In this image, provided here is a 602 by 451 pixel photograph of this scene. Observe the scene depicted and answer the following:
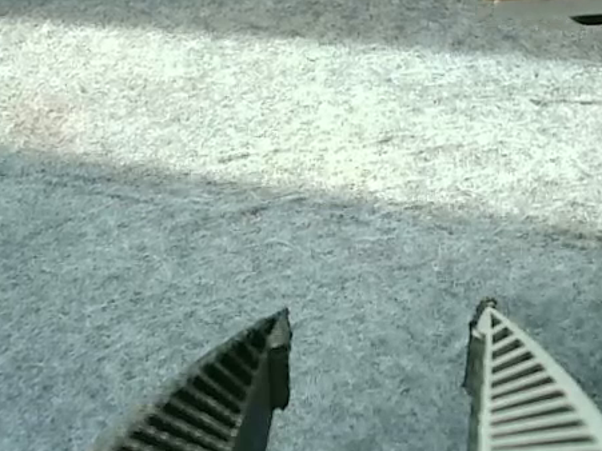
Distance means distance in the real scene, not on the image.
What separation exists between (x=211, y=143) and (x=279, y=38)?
2.50 inches

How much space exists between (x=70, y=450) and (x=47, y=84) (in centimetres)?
15.9

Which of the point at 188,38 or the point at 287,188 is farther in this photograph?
the point at 188,38

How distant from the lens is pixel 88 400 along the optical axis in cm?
20.3

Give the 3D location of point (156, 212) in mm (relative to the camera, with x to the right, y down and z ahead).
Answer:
(-56, -5, 236)

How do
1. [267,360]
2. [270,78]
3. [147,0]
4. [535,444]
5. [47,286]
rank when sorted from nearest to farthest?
[535,444] < [267,360] < [47,286] < [270,78] < [147,0]

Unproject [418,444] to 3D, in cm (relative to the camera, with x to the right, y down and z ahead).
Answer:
(3.7, 6.9, 18.7)

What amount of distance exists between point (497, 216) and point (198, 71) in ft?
0.471

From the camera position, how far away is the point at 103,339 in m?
0.213

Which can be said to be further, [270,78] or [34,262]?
[270,78]

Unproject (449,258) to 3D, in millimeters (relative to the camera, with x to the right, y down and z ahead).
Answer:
(54, 12, 217)

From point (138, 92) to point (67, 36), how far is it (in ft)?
0.170

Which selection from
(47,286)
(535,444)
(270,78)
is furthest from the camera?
(270,78)

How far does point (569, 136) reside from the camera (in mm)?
238

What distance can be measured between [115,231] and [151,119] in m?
0.054

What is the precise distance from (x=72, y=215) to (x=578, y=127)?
0.204 m

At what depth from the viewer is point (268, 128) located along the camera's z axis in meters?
0.252

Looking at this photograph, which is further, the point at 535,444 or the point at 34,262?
the point at 34,262

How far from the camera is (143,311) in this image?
21.7cm

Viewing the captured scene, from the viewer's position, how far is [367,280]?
215 millimetres

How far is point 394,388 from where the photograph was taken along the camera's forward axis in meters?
0.196

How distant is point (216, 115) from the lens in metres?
0.257

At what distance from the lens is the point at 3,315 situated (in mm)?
221
